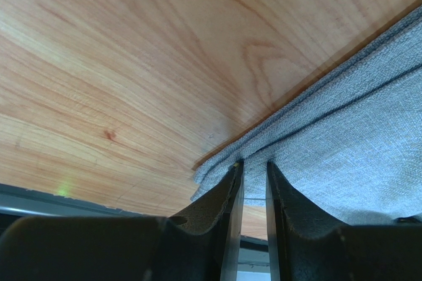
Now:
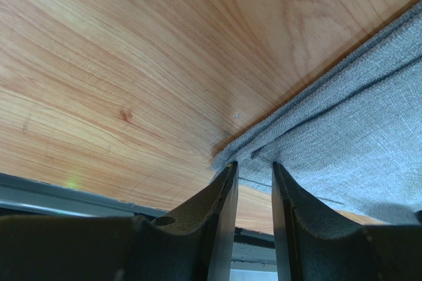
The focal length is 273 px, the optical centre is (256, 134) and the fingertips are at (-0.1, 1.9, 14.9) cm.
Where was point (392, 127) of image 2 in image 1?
[358, 147]
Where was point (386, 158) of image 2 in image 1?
[357, 173]
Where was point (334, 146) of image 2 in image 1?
[304, 162]
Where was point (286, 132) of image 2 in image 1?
[259, 150]
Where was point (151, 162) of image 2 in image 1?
[136, 174]
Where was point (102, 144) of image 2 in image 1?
[89, 158]
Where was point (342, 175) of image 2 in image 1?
[317, 186]
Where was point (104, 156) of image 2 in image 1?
[91, 169]
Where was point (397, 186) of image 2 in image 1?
[372, 196]
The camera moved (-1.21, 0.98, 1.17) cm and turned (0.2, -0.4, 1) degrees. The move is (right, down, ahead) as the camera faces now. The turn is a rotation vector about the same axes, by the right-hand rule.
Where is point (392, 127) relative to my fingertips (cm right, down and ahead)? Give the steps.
Match in image 1: (358, 147)
Lens distortion: small
Corrected for the turn = (358, 147) rotated by (-0.2, 0.4, -1) degrees = (360, 146)
Disparity in x = 360 - 392 = -32 px
Pixels from centre = 360 - 256 = 104 px
Depth = (focal length · move right - pixels from centre · move ahead) / disparity = (273 · (-1.21) - 104 · 1.17) / (-32) = (-330.33 - 121.68) / (-32) = -452.01 / (-32) = 14.1 cm
Right of the camera = (x - centre x) · depth / focal length = (392 - 256) · 14.1 / 273 = 7.0 cm
Down from the camera = (y - centre y) · depth / focal length = (127 - 134) · 14.1 / 273 = -0.4 cm
Offset = (right, down, depth) - fingertips = (7.0, -0.4, 14.1) - (-0.1, 1.9, 14.9) = (7.1, -2.3, -0.8) cm
Between the fingers? no
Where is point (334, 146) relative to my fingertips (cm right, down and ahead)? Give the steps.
Match in image 1: (304, 162)
Lens distortion: small
Corrected for the turn = (304, 162) rotated by (-0.2, 0.4, -1) degrees = (306, 162)
Disparity in x = 306 - 334 = -28 px
Pixels from centre = 306 - 256 = 50 px
Depth = (focal length · move right - pixels from centre · move ahead) / disparity = (273 · (-1.21) - 50 · 1.17) / (-28) = (-330.33 - 58.5) / (-28) = -388.83 / (-28) = 13.9 cm
Right of the camera = (x - centre x) · depth / focal length = (334 - 256) · 13.9 / 273 = 4.0 cm
Down from the camera = (y - centre y) · depth / focal length = (146 - 134) · 13.9 / 273 = 0.6 cm
Offset = (right, down, depth) - fingertips = (4.0, 0.6, 13.9) - (-0.1, 1.9, 14.9) = (4.1, -1.3, -1.0) cm
Between the fingers? maybe
